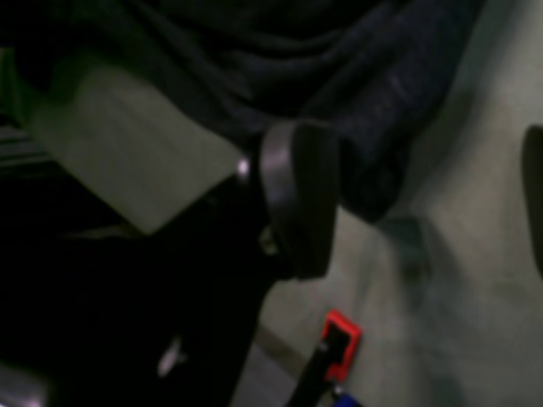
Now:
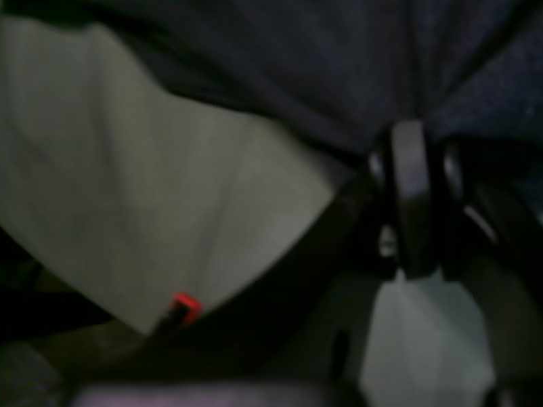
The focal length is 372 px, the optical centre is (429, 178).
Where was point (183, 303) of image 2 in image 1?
[338, 327]
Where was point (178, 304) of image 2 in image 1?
[331, 327]
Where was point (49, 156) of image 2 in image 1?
[156, 120]
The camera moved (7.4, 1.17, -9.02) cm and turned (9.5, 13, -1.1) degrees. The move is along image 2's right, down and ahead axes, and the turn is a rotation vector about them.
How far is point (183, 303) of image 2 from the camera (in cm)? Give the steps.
Match in image 1: (338, 327)
Lens distortion: small
With the camera's turn undone = (338, 327) rotated by (-9.5, -13, 1.1) degrees = (224, 420)
Shift in y = 420 - 303 = 117 px
Pixels from centre = 420 - 178 = 242 px
Depth = (focal length · move down - pixels from centre · move ahead) / shift = (372 · 1.17 - 242 · (-9.02)) / 117 = (435.24 - (-2182.84)) / 117 = 2618.08 / 117 = 22.4 cm
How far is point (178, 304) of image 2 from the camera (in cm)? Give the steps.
Match in image 1: (331, 327)
Lens distortion: small
With the camera's turn undone = (331, 327) rotated by (-9.5, -13, 1.1) degrees = (214, 421)
Shift in y = 421 - 304 = 117 px
Pixels from centre = 421 - 178 = 243 px
Depth = (focal length · move down - pixels from centre · move ahead) / shift = (372 · 1.17 - 243 · (-9.02)) / 117 = (435.24 - (-2191.86)) / 117 = 2627.1 / 117 = 22.5 cm
